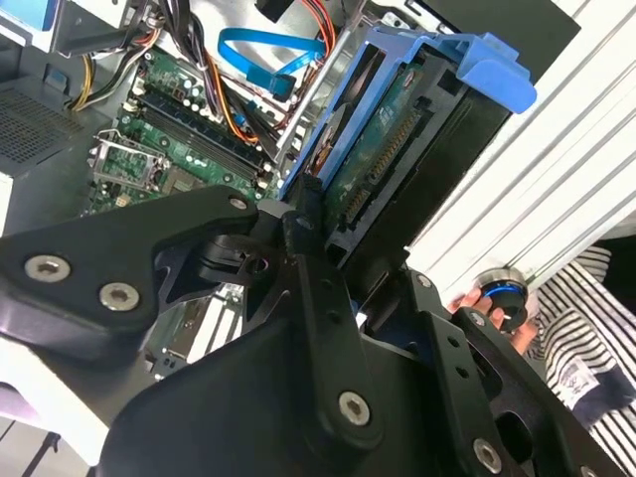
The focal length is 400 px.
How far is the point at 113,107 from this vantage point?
0.41 metres

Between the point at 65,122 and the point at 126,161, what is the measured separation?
0.238 feet

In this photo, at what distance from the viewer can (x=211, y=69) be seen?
32.3 cm

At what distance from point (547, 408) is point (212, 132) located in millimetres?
366

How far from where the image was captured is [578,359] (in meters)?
0.54

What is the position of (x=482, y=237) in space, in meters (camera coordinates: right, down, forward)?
(0.201, 0.000, 0.476)

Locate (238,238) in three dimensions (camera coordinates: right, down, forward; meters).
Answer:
(-0.021, 0.000, 0.104)

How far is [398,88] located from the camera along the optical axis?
0.12 m

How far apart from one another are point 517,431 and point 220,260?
0.274 ft

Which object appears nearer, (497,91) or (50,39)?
(497,91)

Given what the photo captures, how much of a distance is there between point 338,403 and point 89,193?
19.09 inches

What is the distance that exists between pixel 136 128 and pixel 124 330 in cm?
40.1

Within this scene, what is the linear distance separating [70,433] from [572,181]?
498mm

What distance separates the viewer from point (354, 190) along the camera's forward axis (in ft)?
0.40

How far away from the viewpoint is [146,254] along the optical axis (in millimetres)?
77

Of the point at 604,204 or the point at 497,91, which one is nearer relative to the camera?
the point at 497,91

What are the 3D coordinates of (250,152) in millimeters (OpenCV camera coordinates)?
(-66, -86, 402)

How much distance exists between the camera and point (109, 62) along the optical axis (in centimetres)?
38.4

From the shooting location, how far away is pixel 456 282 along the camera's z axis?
515 mm

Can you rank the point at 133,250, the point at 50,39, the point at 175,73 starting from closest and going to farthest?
the point at 133,250, the point at 50,39, the point at 175,73

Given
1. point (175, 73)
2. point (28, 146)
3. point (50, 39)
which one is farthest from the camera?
point (175, 73)

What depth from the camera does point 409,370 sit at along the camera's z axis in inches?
3.41
